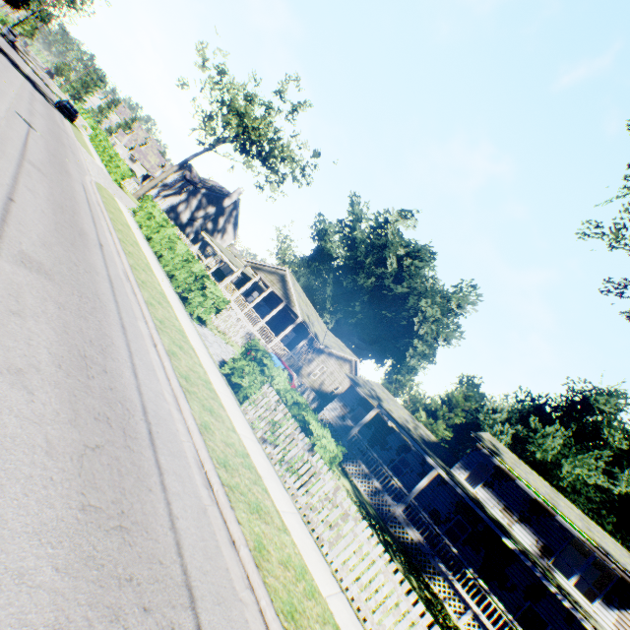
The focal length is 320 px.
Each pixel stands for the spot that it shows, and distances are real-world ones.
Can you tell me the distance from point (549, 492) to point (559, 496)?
86.4 inches

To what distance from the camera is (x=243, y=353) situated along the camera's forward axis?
11.5 meters

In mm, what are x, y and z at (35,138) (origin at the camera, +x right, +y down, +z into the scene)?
(-13019, -8243, 14695)

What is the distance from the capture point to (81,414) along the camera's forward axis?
4230mm

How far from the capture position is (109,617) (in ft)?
9.02

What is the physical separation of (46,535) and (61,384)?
84.4 inches

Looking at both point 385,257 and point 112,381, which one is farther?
point 385,257

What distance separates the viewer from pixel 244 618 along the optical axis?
4047mm

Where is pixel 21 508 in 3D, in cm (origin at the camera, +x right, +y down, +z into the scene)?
(-260, 171, 279)

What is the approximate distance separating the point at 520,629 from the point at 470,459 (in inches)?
364

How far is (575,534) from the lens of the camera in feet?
60.3

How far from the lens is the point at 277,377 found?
10406 millimetres

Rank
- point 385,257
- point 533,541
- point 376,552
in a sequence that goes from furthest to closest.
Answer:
point 385,257 > point 533,541 > point 376,552

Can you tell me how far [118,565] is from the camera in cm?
316

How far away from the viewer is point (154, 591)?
328 centimetres

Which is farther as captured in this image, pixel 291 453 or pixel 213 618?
pixel 291 453

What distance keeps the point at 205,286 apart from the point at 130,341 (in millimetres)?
7976

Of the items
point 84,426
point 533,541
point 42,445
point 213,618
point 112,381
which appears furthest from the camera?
point 533,541

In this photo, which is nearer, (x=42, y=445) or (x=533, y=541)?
(x=42, y=445)

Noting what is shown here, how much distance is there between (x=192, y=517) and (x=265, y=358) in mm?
6517

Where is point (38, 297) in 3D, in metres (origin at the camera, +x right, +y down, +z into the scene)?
(-4.74, -0.30, 5.40)

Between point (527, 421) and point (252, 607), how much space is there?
151ft

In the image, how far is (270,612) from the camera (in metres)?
4.34
